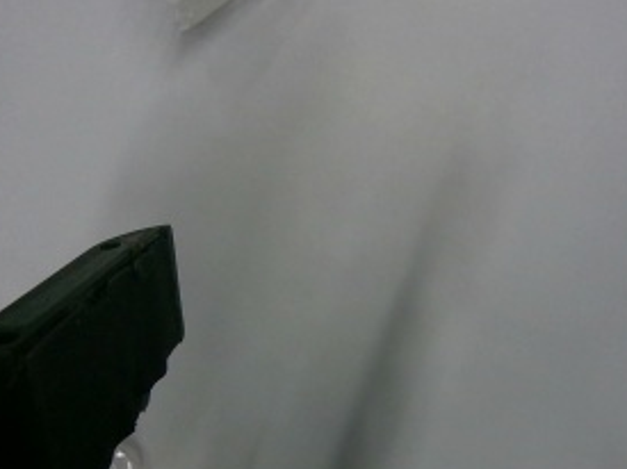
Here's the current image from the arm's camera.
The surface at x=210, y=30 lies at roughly 21.1 centimetres from the camera.
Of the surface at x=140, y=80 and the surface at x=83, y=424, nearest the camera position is the surface at x=83, y=424.
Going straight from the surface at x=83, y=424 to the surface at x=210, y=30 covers 17.9 centimetres.
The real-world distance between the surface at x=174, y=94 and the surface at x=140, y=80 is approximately 1.5 centimetres.
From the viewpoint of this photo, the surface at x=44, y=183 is 21.3 centimetres away.
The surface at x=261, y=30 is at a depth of 20.9 centimetres.
